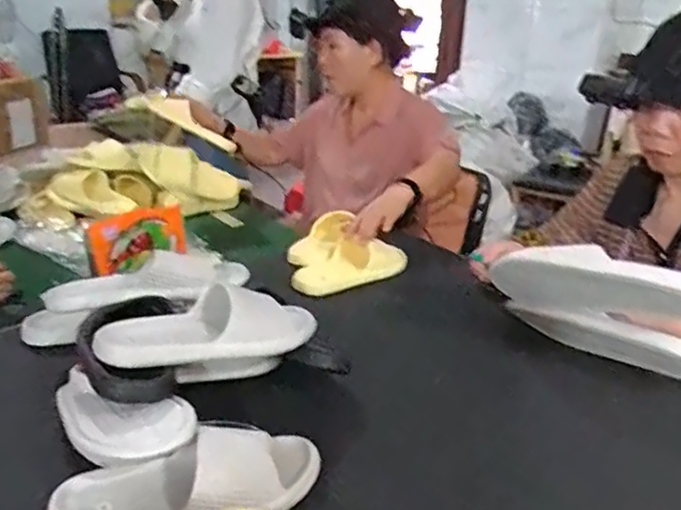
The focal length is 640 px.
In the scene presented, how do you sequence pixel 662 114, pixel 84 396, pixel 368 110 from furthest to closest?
1. pixel 368 110
2. pixel 662 114
3. pixel 84 396

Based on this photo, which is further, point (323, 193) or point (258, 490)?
point (323, 193)

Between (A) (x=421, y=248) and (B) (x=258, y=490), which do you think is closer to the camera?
(B) (x=258, y=490)

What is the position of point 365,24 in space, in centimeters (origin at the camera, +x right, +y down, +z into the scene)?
(6.0, -55.8, 155.8)

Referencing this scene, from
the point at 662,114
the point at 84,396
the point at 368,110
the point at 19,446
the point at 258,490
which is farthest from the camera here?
the point at 368,110

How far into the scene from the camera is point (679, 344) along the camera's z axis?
32.37 inches

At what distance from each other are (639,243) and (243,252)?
0.742 metres

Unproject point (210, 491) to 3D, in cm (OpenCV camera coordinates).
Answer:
(-12.2, 22.0, 58.8)

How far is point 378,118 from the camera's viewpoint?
1.690m

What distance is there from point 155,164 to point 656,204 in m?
1.156

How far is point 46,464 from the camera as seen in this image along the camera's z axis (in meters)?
1.111

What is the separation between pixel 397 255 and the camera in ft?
3.904

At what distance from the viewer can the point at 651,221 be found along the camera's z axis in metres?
1.077

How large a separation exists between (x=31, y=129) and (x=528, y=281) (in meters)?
2.124

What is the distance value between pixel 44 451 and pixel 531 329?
2.815 ft

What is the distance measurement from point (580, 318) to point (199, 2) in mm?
1700

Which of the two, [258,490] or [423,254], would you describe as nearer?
[258,490]

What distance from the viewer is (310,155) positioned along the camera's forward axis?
1785 millimetres

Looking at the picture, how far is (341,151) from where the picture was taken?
173.0cm

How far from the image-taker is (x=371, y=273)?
1.135 metres

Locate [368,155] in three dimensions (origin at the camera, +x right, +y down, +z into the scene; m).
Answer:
(0.074, -0.266, 1.717)

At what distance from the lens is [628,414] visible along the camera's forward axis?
870 mm

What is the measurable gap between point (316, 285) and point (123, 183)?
776mm
